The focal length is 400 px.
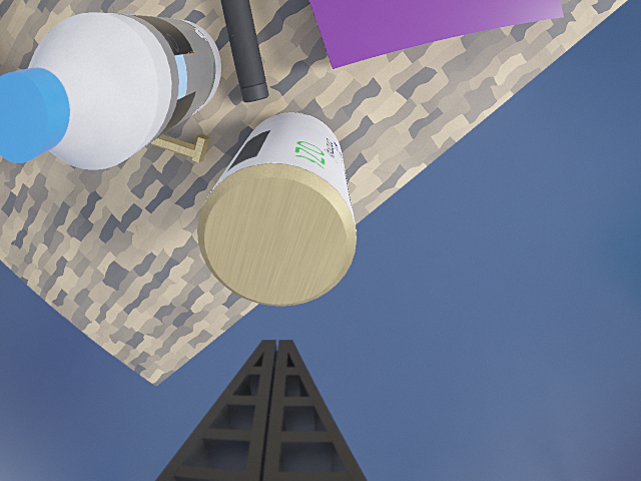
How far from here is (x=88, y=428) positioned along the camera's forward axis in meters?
1.668

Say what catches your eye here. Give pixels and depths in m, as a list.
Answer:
- hex key (184, 146): 0.256 m
- can (280, 214): 0.155 m
- marker (245, 49): 0.219 m
- bottle (102, 89): 0.122 m

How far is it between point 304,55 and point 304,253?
0.142 metres

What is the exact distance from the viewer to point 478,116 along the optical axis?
25.4 cm

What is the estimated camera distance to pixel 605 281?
1.253m

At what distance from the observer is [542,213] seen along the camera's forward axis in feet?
3.699

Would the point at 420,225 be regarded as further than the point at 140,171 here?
Yes

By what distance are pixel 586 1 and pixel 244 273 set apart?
29.0 cm

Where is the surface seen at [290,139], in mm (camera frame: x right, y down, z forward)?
(-14, -47, 184)

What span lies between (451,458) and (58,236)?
201.7 cm

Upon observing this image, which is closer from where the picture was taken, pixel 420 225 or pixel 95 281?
pixel 95 281

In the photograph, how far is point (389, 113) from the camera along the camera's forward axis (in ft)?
0.834

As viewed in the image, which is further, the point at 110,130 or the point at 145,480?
the point at 145,480

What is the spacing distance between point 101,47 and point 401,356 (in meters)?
1.407

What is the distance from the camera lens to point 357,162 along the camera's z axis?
0.886 feet

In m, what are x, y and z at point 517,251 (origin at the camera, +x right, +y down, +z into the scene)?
(0.629, 0.034, 1.189)

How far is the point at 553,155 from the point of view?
1039 millimetres

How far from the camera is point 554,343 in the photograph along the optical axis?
4.556 feet
